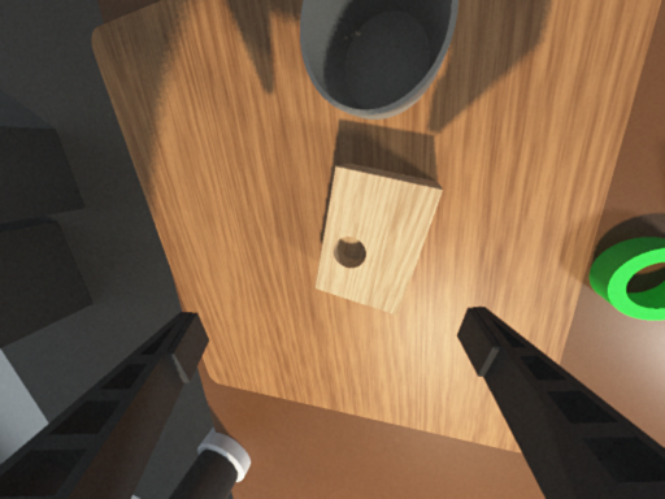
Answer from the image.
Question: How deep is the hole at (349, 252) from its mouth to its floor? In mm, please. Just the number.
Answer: 17

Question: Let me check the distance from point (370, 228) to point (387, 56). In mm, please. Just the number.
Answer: 108

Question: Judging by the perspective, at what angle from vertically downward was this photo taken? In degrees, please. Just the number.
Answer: 28

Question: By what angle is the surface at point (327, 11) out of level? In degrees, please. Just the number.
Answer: 87

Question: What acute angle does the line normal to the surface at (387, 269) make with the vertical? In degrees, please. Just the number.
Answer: 0

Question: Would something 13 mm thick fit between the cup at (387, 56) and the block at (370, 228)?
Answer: yes

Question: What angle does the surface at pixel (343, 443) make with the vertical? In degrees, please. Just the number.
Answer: 90

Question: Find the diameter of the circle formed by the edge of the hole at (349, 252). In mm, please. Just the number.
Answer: 25

